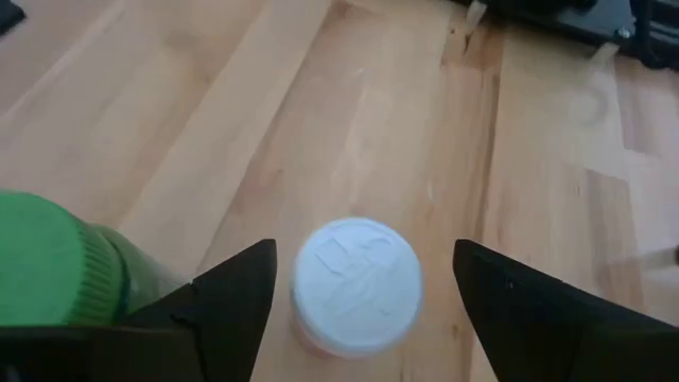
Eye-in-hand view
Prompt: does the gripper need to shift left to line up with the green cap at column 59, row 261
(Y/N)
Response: Y

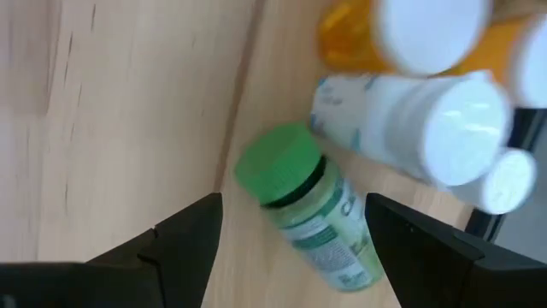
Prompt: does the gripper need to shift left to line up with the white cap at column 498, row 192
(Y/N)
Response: N

